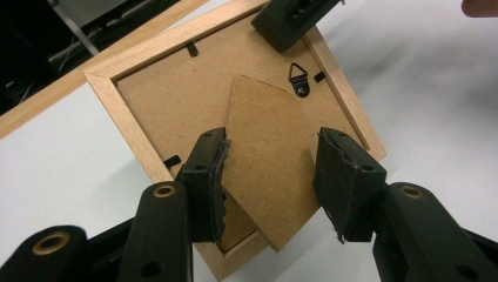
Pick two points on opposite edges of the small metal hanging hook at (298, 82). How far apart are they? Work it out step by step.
Actual size ≈ 1.9 cm
Opposite edges: (295, 64), (301, 96)
Apparent size = sqrt((301 - 295)^2 + (96 - 64)^2) = 33 px
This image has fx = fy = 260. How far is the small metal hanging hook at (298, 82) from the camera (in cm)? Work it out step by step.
Depth = focal length * actual size / apparent size = 260 * 1.9 / 33 = 15.0 cm
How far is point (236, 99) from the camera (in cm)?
11.0
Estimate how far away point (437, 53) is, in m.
0.211
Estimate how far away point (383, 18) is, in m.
0.252
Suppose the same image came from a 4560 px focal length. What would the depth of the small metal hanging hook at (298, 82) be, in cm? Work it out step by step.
Depth = focal length * actual size / apparent size = 4560 * 1.9 / 33 = 262.5 cm
